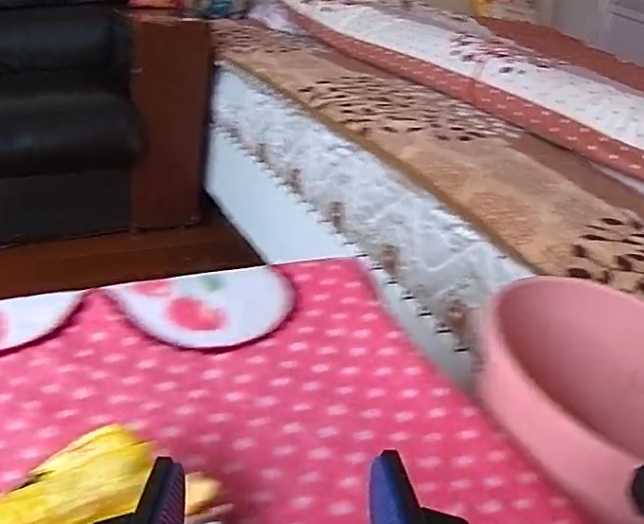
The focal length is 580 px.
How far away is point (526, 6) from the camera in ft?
7.18

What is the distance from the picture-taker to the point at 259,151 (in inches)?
46.56

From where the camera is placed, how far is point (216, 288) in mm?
370

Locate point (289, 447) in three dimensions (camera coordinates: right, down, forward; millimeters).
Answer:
(-16, 92, 280)

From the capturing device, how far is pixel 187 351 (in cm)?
32.8

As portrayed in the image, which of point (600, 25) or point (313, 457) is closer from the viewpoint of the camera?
point (313, 457)

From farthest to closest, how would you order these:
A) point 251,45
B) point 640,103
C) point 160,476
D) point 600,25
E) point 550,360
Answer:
point 600,25, point 251,45, point 640,103, point 550,360, point 160,476

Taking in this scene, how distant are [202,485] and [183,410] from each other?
6.9 cm

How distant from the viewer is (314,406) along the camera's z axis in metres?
0.31

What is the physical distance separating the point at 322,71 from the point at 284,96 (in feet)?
0.42

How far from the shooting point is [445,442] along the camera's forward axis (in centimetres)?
29.4

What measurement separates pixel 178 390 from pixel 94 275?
1042 millimetres

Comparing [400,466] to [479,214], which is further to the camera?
[479,214]

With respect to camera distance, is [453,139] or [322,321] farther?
[453,139]

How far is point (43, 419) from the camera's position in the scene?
260 mm

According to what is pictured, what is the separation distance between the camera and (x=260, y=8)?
66.88 inches

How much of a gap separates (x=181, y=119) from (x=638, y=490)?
1.32m

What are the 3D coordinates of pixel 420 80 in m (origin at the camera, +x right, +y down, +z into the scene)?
(0.194, -0.356, 1.094)

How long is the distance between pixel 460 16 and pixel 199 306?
1.88 meters

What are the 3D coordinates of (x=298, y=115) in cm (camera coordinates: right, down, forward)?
(-3.9, -26.4, 102.6)

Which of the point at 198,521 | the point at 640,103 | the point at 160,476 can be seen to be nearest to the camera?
the point at 160,476

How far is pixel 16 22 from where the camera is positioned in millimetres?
1393

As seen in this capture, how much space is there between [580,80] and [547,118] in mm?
86
